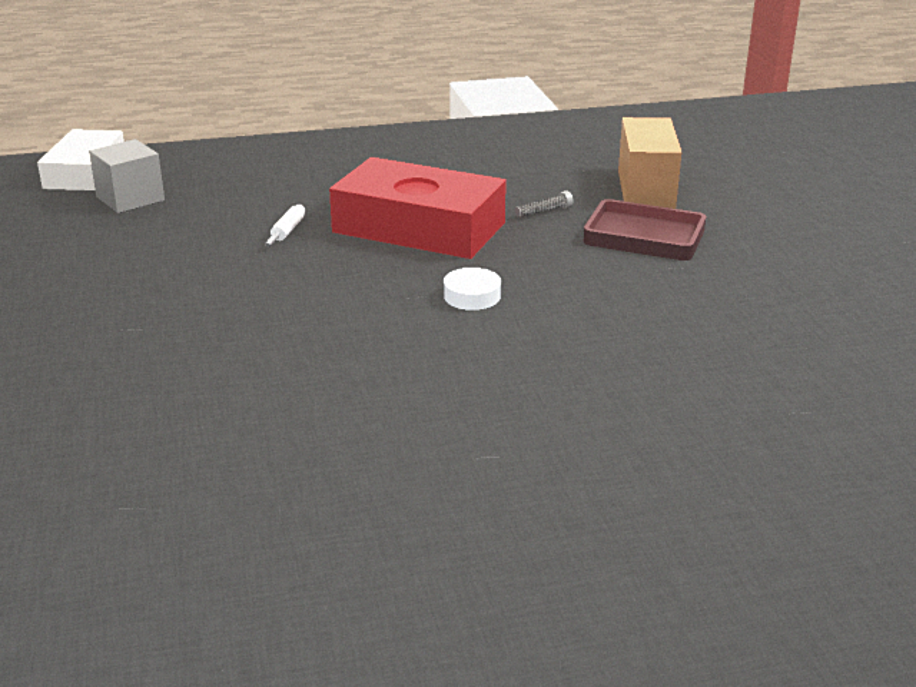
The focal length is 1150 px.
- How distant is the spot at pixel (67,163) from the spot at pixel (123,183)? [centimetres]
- Around 6.2 cm
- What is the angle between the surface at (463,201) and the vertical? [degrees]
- Around 90°
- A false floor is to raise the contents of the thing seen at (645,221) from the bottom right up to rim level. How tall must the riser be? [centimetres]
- Around 0.8 cm
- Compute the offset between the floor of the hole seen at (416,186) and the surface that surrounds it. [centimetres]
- Around 0.4 cm
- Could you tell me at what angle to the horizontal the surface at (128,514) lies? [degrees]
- Around 0°
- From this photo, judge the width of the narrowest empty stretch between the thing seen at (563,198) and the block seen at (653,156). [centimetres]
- Around 3.8 cm
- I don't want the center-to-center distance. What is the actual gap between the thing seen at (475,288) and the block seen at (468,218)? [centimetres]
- Around 3.5 cm
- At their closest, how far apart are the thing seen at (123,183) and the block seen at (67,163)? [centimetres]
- Around 1.0 cm
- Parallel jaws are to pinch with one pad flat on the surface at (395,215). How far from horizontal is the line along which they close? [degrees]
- Around 0°
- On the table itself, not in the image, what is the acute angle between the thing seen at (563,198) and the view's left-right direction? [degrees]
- Around 31°
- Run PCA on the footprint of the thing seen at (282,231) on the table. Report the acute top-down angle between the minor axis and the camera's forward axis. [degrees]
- Around 75°
